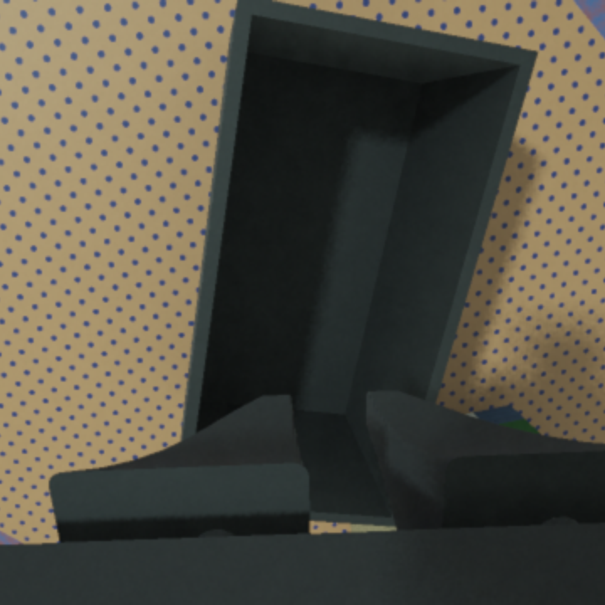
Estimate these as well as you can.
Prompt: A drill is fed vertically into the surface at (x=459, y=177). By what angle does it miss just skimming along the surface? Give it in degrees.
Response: 0 degrees

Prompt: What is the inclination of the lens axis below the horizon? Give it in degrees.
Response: 69 degrees

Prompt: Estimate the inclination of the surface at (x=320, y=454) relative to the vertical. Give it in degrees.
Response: 0 degrees

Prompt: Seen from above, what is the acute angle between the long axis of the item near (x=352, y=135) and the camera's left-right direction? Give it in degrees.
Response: 80 degrees

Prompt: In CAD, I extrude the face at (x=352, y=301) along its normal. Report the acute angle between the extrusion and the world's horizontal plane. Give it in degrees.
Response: 90 degrees

